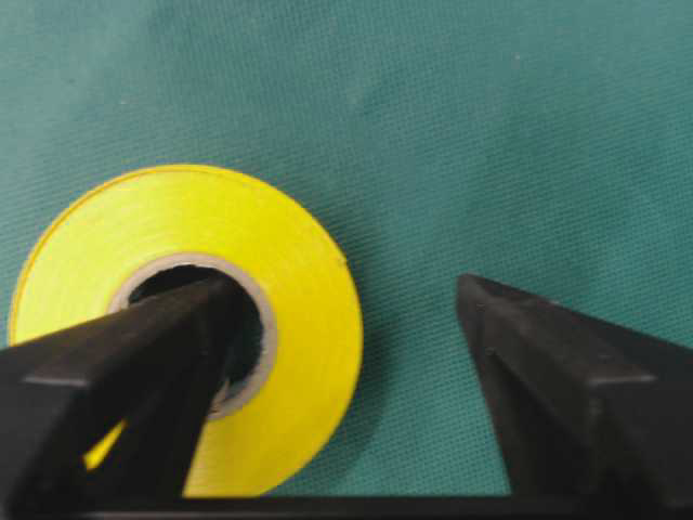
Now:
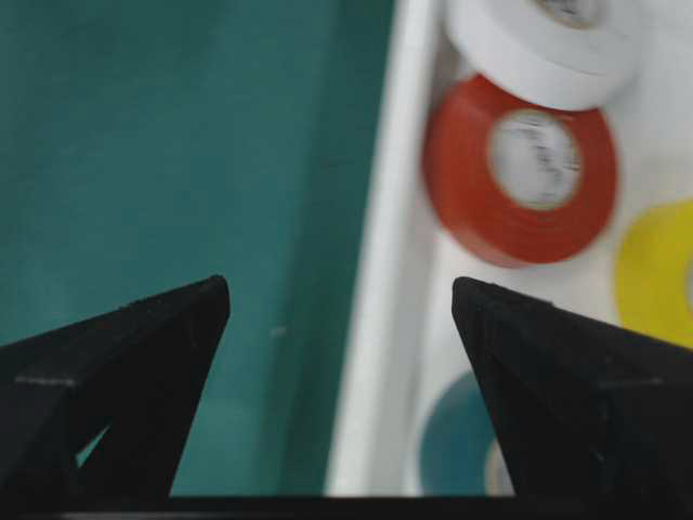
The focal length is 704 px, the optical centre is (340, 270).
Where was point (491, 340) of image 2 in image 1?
on the gripper
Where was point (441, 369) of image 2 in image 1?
out of view
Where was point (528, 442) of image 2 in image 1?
on the gripper
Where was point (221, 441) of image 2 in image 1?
out of view
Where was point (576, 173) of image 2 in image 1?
out of view
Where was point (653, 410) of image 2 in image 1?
on the gripper
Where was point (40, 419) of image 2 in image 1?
on the gripper
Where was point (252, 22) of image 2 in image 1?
out of view
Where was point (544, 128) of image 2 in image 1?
out of view
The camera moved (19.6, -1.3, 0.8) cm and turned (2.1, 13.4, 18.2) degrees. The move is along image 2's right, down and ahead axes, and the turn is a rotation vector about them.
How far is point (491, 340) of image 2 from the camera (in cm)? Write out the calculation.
Same point in image 1: it moves with the camera, so can't triangulate
Depth ≈ 13.2 cm
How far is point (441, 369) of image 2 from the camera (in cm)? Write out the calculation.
Same point in image 1: out of view, so can't triangulate
Depth ≈ 25.0 cm
